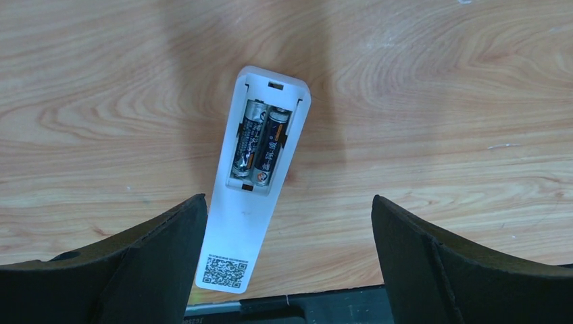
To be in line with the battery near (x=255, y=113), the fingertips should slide 0.6 inches to the left.
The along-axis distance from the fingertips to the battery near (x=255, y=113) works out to 1.0 inches.
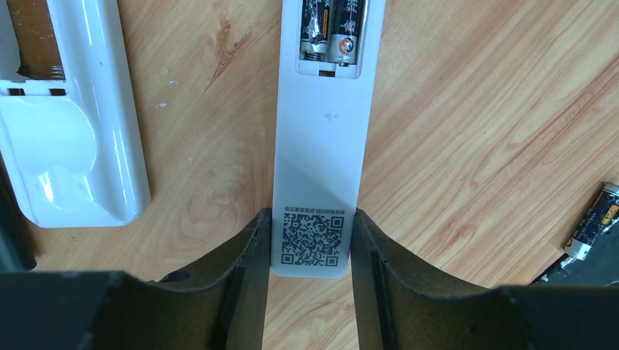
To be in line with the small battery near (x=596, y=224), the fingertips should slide 5.8 inches to the right.
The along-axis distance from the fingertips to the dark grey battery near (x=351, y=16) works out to 1.2 inches.
